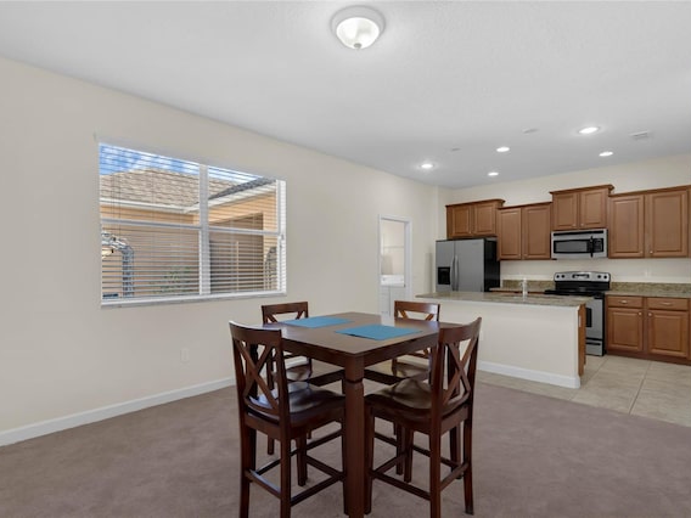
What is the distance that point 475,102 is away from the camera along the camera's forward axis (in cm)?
323

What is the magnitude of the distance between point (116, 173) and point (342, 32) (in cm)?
221

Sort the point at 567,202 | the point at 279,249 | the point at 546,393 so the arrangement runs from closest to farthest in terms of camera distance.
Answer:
the point at 546,393, the point at 279,249, the point at 567,202

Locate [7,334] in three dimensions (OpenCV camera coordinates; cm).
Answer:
(-233, 53, 263)

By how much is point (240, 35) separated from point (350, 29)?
71cm

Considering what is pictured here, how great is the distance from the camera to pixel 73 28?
2.29 metres

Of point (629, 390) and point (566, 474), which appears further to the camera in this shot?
point (629, 390)

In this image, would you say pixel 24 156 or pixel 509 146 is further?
pixel 509 146

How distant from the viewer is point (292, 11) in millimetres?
2099

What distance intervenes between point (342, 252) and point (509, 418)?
9.10ft

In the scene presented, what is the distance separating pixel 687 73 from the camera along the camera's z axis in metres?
2.70

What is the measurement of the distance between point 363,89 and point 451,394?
240 centimetres

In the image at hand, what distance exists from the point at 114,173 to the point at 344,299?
292 cm

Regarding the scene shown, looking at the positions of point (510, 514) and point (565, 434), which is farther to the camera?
point (565, 434)

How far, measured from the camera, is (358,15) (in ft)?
6.82

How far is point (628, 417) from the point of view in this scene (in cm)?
294

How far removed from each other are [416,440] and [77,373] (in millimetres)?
2612

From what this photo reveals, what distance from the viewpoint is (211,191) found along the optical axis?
3737 millimetres

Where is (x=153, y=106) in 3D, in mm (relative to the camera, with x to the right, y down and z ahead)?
(-1673, -1335, 3288)

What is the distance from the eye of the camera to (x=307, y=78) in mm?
2829

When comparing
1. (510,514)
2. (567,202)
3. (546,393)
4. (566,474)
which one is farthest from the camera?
(567,202)

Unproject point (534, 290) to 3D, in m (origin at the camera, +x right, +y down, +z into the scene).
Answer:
(3.05, 0.50, 5.89)

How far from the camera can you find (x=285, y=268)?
14.1ft
